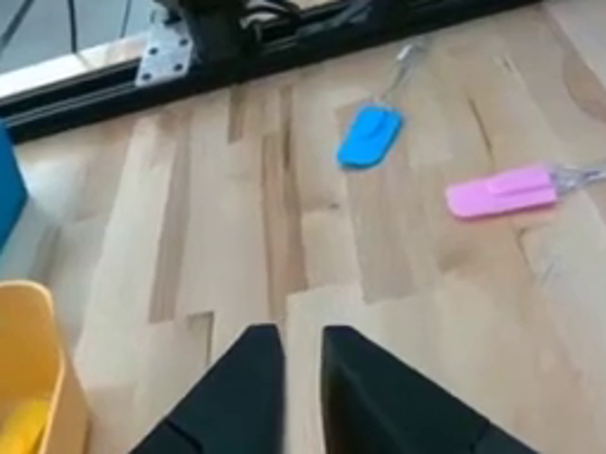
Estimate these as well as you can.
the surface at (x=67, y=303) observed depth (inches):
19
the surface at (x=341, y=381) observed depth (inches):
4
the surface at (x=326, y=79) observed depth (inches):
25
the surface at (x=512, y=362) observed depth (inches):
15
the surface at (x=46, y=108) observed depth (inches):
28
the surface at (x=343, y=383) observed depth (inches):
4
